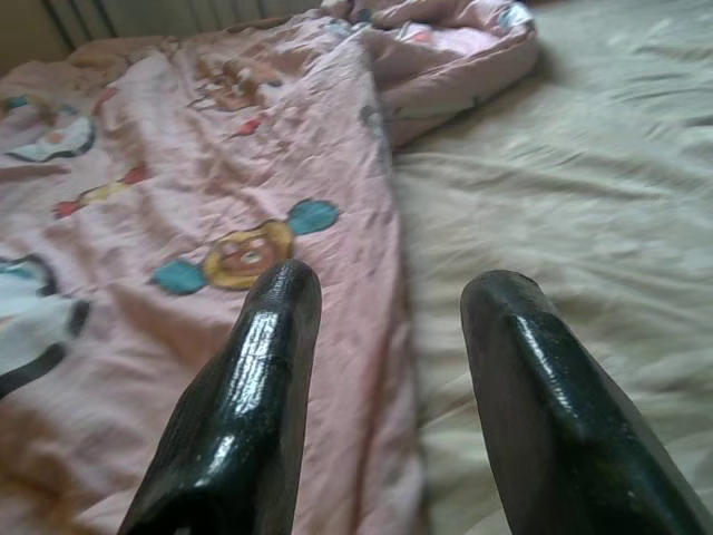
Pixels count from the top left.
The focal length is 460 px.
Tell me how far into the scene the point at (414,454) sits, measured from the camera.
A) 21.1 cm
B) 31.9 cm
A
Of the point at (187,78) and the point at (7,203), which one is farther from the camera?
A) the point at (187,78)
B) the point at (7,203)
A
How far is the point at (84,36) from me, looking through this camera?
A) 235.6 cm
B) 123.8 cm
B
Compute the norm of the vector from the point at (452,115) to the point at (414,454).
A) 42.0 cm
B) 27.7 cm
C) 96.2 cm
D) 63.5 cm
A
